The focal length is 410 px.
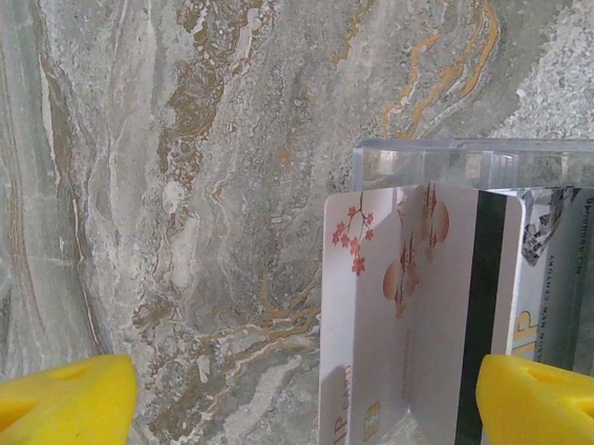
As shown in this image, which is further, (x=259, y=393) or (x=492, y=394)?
(x=259, y=393)

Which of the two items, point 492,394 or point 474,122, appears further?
point 474,122

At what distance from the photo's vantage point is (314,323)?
0.194 meters

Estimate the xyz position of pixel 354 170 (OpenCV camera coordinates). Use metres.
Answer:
(0.024, -0.022, 0.174)

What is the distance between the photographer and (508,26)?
14.7 centimetres

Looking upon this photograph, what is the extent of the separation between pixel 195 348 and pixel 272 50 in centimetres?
15.5

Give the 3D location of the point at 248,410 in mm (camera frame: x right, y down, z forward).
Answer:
(-26, 99, 216)

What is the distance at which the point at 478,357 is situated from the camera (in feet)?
0.345

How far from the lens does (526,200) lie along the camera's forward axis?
0.113 metres

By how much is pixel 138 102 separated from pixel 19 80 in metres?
0.086

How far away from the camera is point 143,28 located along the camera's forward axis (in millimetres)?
202

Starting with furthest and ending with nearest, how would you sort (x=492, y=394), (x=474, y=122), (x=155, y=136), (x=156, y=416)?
(x=156, y=416) > (x=155, y=136) > (x=474, y=122) > (x=492, y=394)

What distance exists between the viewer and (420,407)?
0.138m

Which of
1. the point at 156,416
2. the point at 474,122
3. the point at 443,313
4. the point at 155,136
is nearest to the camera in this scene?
the point at 443,313

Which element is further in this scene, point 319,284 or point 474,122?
point 319,284

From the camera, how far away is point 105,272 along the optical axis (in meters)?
0.236

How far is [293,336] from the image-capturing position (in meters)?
0.199

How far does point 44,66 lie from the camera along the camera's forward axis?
22.8 cm

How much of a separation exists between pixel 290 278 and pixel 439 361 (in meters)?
0.085

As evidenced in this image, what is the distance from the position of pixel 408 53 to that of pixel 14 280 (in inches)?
10.69

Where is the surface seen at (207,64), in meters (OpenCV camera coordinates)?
(-0.042, -0.074, 0.193)

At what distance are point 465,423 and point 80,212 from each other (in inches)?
8.65

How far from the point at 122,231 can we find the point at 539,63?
0.210 m
